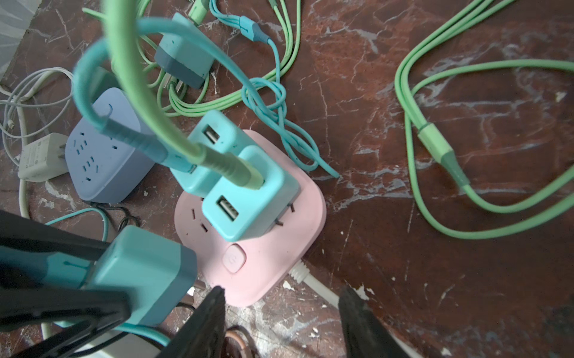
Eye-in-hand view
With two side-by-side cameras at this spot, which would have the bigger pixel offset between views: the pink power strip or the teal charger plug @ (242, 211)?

the teal charger plug

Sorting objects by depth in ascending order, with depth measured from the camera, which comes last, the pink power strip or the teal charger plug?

the pink power strip

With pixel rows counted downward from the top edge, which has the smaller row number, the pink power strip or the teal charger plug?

the teal charger plug

